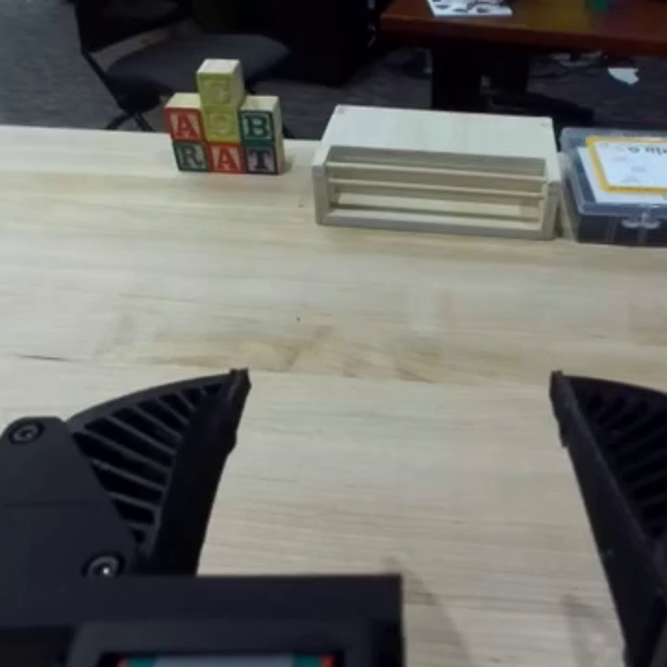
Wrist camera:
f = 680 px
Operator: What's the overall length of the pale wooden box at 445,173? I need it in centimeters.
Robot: around 18.2 cm
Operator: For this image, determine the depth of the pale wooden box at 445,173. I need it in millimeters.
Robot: It's 527 mm away.
